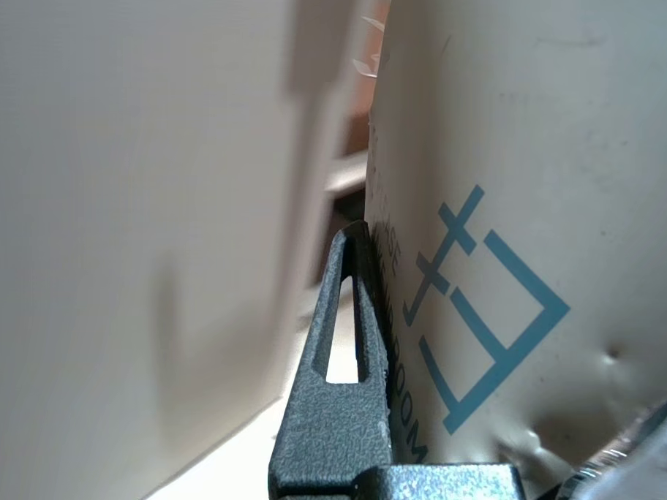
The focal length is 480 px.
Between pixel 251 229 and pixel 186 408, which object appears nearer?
pixel 251 229

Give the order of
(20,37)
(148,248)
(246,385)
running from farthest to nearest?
1. (246,385)
2. (148,248)
3. (20,37)

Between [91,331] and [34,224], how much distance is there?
0.139 meters

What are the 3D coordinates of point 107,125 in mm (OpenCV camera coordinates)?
(-151, -83, 327)

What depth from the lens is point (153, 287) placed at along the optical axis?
458 mm

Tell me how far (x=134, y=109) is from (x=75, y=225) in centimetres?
9.8

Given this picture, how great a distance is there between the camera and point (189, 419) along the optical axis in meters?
0.681

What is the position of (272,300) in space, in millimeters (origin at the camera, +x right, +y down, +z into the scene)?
(-78, 68, 632)

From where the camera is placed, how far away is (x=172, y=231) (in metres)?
0.429

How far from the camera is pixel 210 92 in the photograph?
14.37 inches

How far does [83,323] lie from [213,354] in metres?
0.213

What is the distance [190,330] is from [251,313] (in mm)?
91

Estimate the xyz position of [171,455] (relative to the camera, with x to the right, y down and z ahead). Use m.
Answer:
(-0.240, 0.307, 0.713)

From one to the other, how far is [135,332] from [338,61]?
0.327 m

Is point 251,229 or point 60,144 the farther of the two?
point 251,229

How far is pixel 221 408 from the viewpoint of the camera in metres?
0.731

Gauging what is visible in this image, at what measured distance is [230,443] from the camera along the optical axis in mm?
836

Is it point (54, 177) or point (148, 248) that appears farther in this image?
point (148, 248)

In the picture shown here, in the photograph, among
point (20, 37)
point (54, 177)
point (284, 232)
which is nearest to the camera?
point (20, 37)

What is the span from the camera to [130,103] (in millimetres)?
328

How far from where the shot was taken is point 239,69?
36.9 cm

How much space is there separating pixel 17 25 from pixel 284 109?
21.1 centimetres

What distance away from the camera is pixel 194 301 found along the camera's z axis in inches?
20.29
